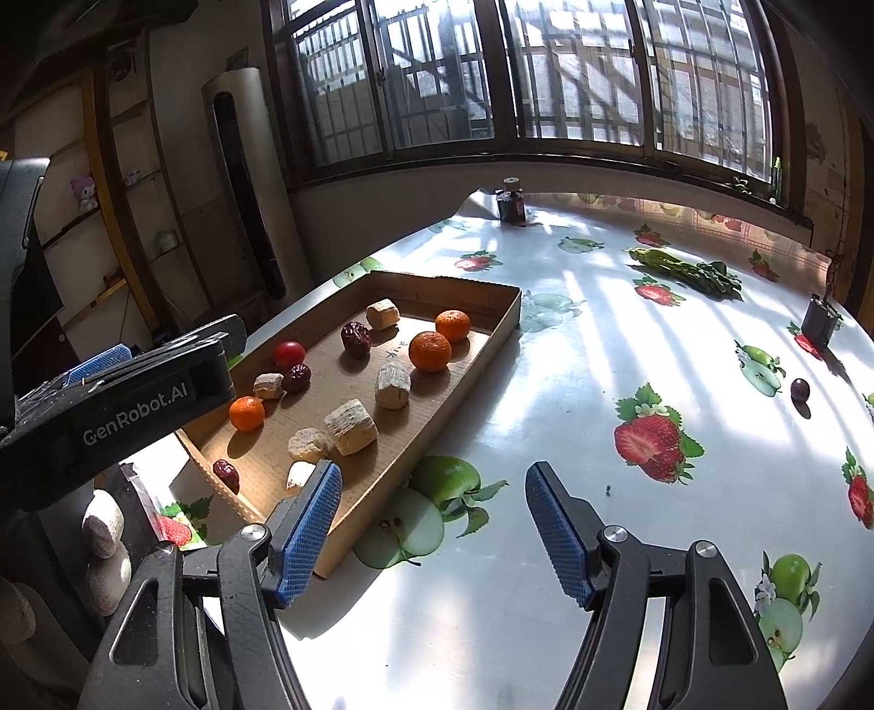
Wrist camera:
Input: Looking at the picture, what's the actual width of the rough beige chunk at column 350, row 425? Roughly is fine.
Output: 3 cm
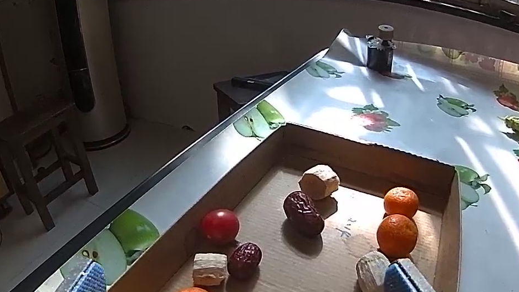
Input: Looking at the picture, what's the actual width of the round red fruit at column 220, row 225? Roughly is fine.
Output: 3 cm
